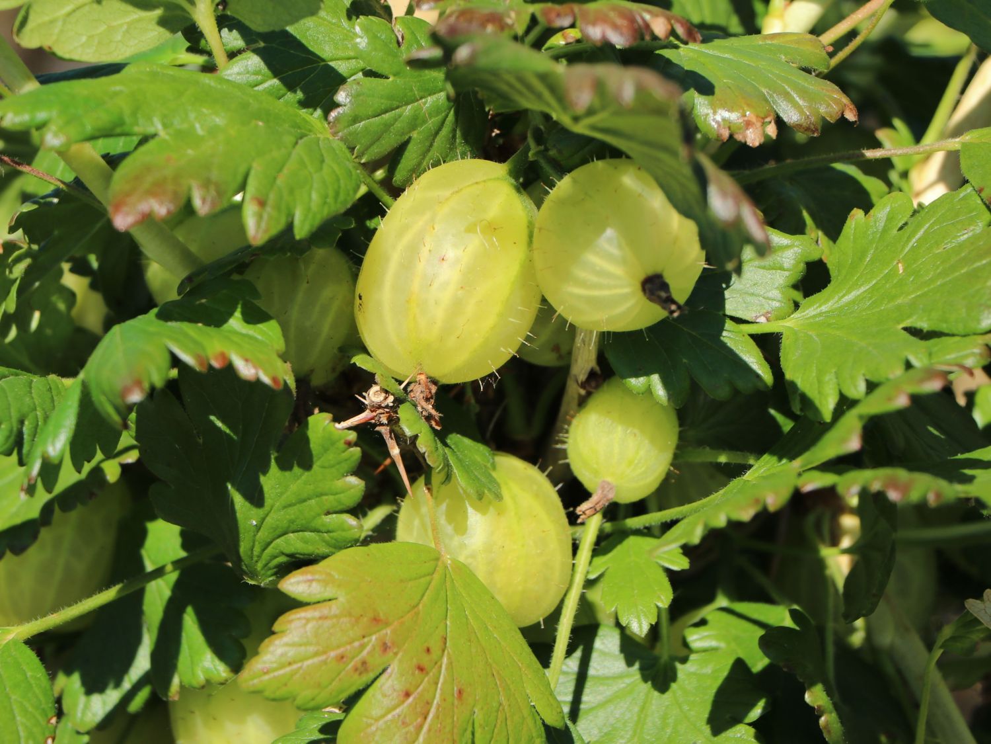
Input: Estimate how far from the lens the brown spotted leaf at pixel x=152, y=364 is. Measure in millimetres. Roughly is fine.
Output: 120 mm
Input: Which one's nearer, the unripe gooseberry at pixel x=450, y=275 or the green stem at pixel x=840, y=159?
Output: the unripe gooseberry
Input: How far does the camera sit from the green leaf at pixel x=614, y=124? Measure in millimetres. Roughly is fine.
Output: 114 mm
Input: Along the viewing direction, how far away is point x=285, y=473? Measure in millimetres. Roughly is fine.
Output: 141 mm
